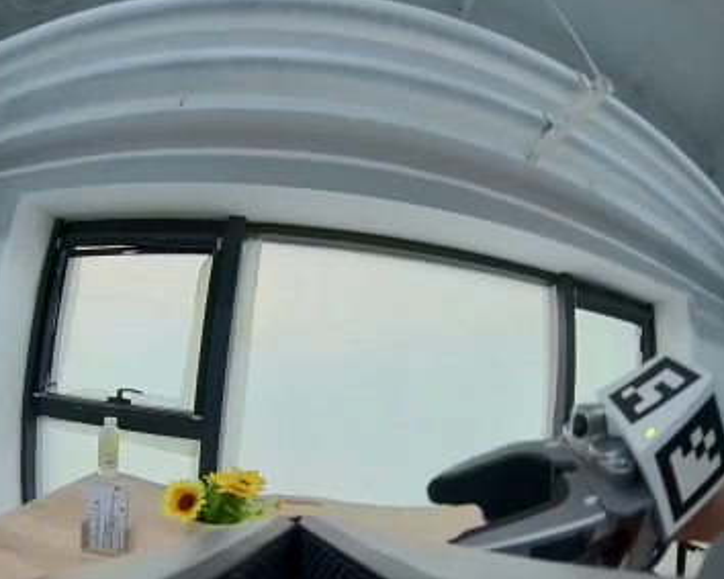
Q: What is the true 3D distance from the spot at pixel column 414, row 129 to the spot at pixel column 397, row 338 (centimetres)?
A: 80.7 centimetres.
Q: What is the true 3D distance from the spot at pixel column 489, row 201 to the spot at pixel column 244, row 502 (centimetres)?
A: 131.5 centimetres.
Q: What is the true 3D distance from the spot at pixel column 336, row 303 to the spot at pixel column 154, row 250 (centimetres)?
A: 82.9 centimetres.
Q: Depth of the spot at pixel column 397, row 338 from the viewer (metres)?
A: 1.322 metres.
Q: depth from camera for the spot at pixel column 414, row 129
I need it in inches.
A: 44.1 inches.
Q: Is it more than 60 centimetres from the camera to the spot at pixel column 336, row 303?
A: Yes.
